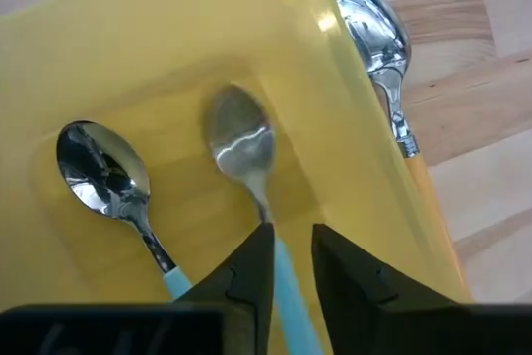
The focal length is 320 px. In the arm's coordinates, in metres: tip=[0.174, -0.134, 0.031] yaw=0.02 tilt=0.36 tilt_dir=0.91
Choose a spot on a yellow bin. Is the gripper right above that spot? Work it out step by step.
Yellow bin: pixel (64, 59)
Spot straight below the gripper: (267, 215)
Gap right in the picture ≈ -0.085 m
Gap up in the picture ≈ 0.068 m
Picture right, in the arm's axes = (cos(yaw), sin(yaw)) = (cos(0.02), sin(0.02)) = (1.000, 0.020)
Picture up, in the arm's axes = (-sin(yaw), cos(yaw)) = (-0.020, 1.000)
Move = gap right × picture right + gap up × picture up = -0.085 × (1.000, 0.020) + 0.068 × (-0.020, 1.000) = (-0.086, 0.066) m
New position = tip + move = (0.174, -0.134) + (-0.086, 0.066) = (0.088, -0.068) m
Distance to move = √((-0.086)² + 0.066²) = 0.108 m
Lined up (within 0.02 m)? 0.108 ≥ 0.02, so no
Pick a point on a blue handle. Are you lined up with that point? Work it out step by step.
Blue handle: pixel (282, 266)
Spot straight below the gripper: (267, 215)
Gap right in the picture ≈ 0.002 m
Gap up in the picture ≈ -0.018 m
Picture right, in the arm's axes = (cos(yaw), sin(yaw)) = (cos(0.02), sin(0.02)) = (1.000, 0.020)
Picture up, in the arm's axes = (-sin(yaw), cos(yaw)) = (-0.020, 1.000)
Move = gap right × picture right + gap up × picture up = 0.002 × (1.000, 0.020) + (-0.018) × (-0.020, 1.000) = (0.002, -0.018) m
New position = tip + move = (0.174, -0.134) + (0.002, -0.018) = (0.176, -0.152) m
Distance to move = √(0.002² + (-0.018)²) = 0.018 m
Lined up (within 0.02 m)? 0.018 < 0.02, so yes
